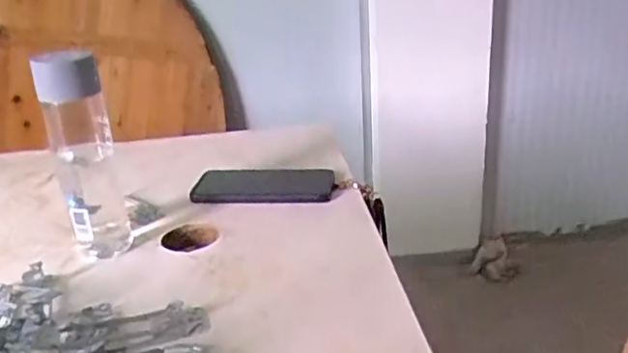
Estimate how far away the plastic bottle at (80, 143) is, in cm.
58.2
